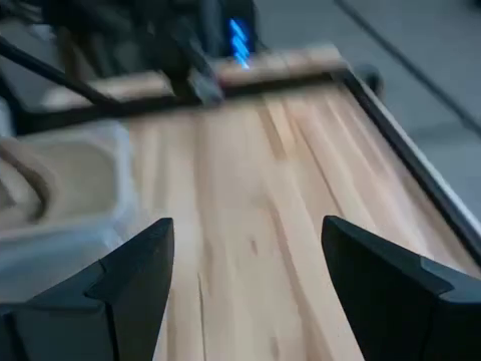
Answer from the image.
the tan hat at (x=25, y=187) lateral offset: 275 millimetres to the left
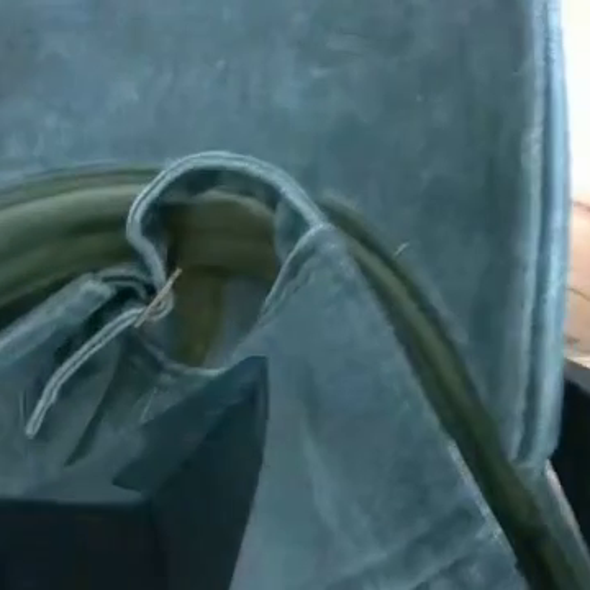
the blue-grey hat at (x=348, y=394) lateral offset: 13 millimetres to the left
